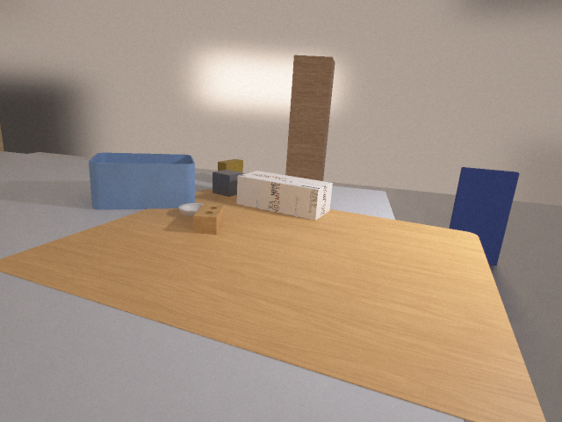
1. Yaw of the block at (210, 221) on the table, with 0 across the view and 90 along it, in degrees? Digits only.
88
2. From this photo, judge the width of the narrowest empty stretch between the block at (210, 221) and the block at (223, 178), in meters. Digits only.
0.153
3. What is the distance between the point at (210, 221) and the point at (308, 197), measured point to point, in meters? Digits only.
0.179
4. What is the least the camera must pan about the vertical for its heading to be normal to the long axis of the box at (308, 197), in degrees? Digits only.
27
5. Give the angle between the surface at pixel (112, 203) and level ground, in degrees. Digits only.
90
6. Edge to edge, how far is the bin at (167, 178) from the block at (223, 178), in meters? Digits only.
0.043
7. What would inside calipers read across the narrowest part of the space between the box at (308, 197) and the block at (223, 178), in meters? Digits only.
0.038
